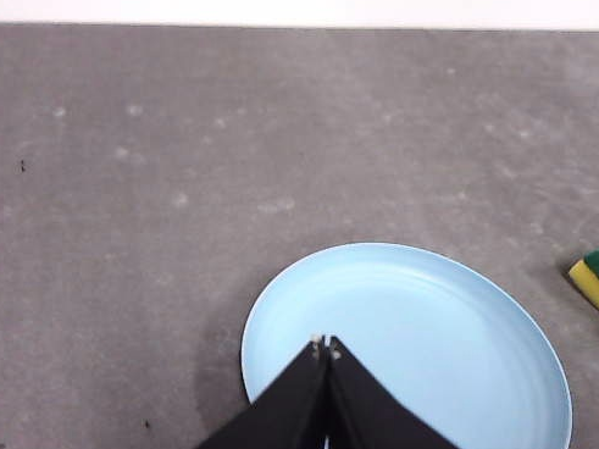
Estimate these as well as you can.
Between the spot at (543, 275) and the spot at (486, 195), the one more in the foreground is the spot at (543, 275).
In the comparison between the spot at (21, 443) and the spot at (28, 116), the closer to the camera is the spot at (21, 443).
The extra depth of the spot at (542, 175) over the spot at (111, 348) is 8.7 in.
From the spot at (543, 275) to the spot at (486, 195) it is 4.2 in.
